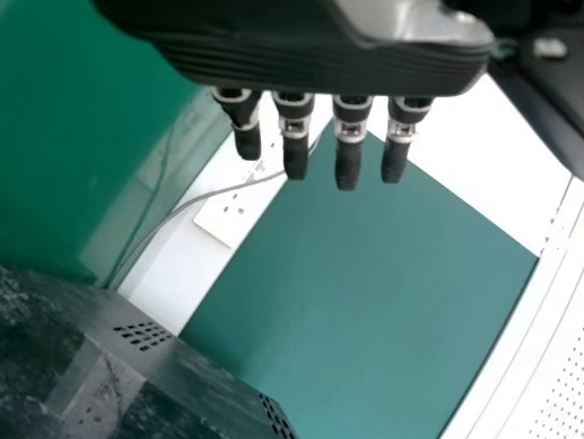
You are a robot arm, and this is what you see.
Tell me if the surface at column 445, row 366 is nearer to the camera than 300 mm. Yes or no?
no
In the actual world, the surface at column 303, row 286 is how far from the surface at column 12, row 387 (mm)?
About 482 mm.
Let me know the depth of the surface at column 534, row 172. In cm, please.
It's about 67.0 cm away.
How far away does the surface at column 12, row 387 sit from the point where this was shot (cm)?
14.1 cm.
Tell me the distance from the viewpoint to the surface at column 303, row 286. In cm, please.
It's about 60.8 cm away.
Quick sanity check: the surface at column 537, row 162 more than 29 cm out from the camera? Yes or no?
yes
